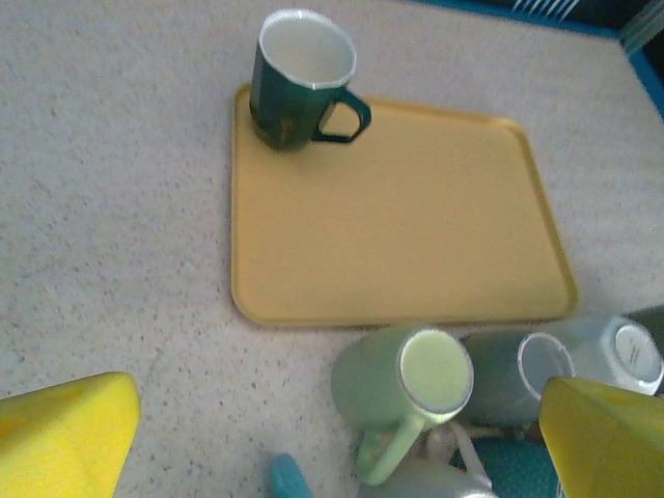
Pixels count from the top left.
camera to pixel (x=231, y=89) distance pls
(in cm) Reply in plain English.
Pixel (x=231, y=89) appears at a camera distance of 43.7 cm.
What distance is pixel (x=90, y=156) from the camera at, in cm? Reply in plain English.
Pixel (x=90, y=156) appears at a camera distance of 36.0 cm.
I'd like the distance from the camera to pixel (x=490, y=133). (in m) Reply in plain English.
The depth of pixel (x=490, y=133) is 0.527 m.
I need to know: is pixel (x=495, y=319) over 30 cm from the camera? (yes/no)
yes
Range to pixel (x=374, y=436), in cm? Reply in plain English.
Pixel (x=374, y=436) appears at a camera distance of 30.5 cm.
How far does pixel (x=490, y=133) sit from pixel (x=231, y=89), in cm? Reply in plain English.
Pixel (x=231, y=89) and pixel (x=490, y=133) sit about 32.9 cm from each other.
